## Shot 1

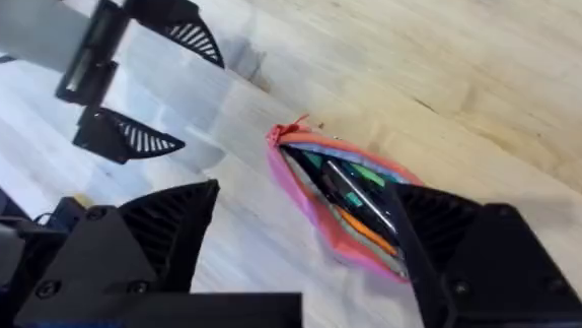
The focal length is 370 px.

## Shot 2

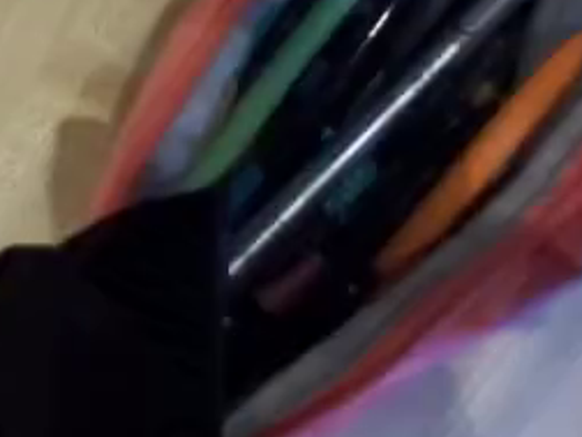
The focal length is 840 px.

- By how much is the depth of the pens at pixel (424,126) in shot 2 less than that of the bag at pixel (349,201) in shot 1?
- 17.5 centimeters
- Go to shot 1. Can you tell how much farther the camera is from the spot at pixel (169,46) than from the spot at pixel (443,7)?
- 10.6 centimeters
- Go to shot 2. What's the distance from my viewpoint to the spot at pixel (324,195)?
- 23.6 centimeters
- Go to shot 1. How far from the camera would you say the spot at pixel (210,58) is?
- 40.0 centimeters
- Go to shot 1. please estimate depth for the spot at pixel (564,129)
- 38.9 centimeters
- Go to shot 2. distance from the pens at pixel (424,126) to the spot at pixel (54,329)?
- 13.3 centimeters
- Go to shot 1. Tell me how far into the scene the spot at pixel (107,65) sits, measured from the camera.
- 36.0 centimeters
